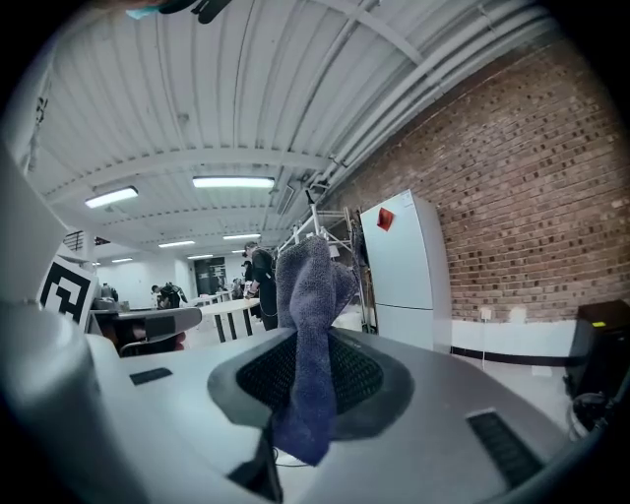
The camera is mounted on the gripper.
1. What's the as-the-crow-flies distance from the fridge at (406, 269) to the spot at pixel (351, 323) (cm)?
My estimate is 111.1 cm.
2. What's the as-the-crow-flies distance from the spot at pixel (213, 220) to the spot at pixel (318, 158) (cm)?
My estimate is 344.3 cm.
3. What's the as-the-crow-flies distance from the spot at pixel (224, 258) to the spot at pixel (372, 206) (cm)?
My estimate is 485.3 cm.
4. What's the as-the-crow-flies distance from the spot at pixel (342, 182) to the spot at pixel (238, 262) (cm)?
My estimate is 416.9 cm.
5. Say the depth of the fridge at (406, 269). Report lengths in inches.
37.7 in, roughly.
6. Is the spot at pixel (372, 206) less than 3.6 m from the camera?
yes
